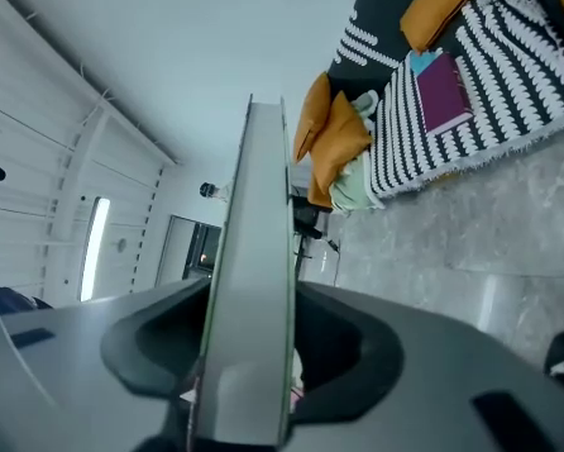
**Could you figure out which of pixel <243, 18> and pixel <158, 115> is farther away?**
Pixel <158, 115> is more distant.

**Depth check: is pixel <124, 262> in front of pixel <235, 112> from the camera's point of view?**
No

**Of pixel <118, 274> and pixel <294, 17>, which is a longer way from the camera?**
Pixel <118, 274> is farther.

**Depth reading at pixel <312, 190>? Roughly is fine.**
Maybe 1.5 m.

